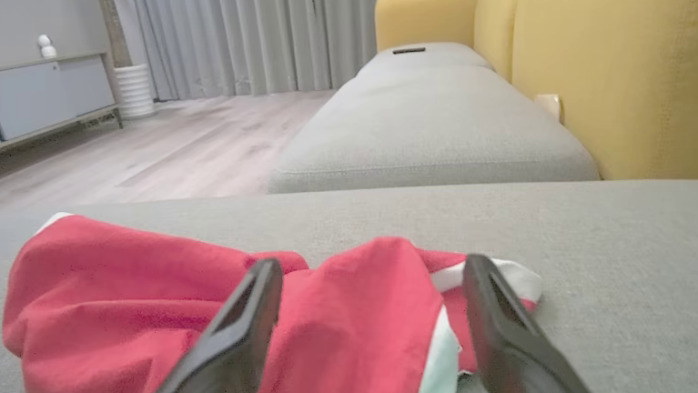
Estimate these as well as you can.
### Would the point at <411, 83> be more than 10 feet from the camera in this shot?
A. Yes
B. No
B

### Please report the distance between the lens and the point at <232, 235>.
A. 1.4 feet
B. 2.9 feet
A

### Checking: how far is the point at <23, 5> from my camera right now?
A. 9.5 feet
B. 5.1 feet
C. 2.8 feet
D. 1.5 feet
A

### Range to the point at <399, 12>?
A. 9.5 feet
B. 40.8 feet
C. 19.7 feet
A

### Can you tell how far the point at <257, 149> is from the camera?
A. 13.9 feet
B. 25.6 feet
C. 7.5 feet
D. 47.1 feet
C

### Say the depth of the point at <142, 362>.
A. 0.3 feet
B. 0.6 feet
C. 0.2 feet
B

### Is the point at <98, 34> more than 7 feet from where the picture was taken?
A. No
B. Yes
B

